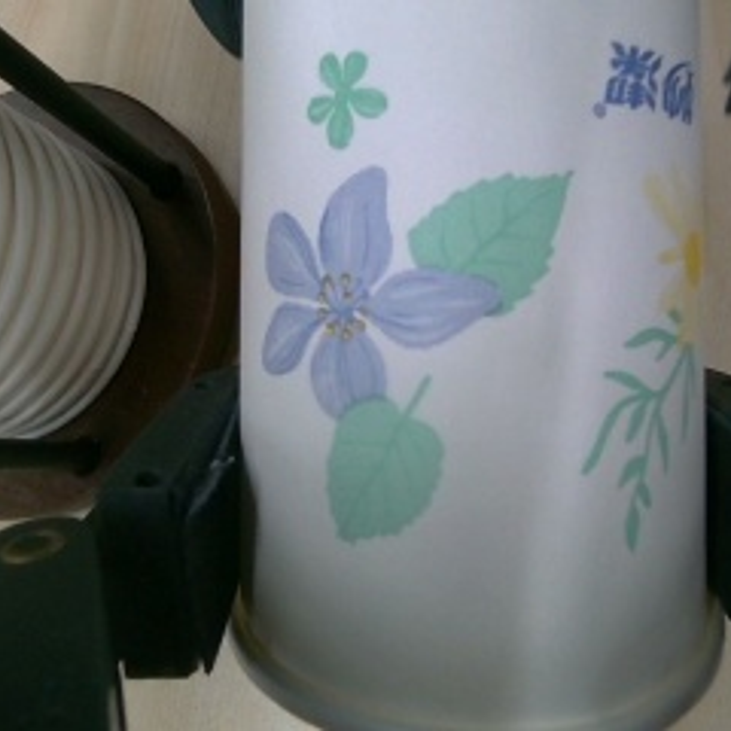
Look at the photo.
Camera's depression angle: 71°
